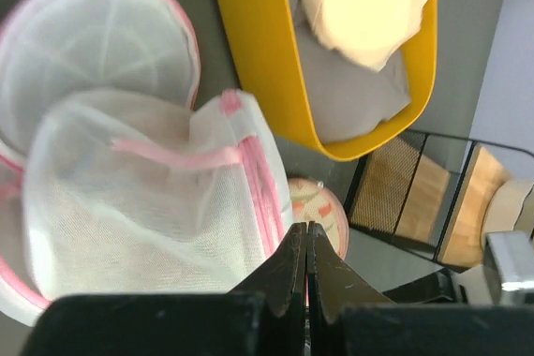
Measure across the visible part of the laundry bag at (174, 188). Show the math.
True span: about 15.1 cm
Edges: (24, 206), (285, 176)
Span in the image = sqrt((285 - 24)^2 + (206 - 176)^2) = 263 px
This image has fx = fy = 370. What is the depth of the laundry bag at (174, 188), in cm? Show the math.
Depth = focal length * true span / span in the image = 370 * 15.1 / 263 = 21.2 cm
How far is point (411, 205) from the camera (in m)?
0.67
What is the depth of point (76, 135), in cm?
22.8
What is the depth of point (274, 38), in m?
0.29
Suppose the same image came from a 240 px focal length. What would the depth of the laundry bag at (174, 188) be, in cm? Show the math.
Depth = focal length * true span / span in the image = 240 * 15.1 / 263 = 13.8 cm
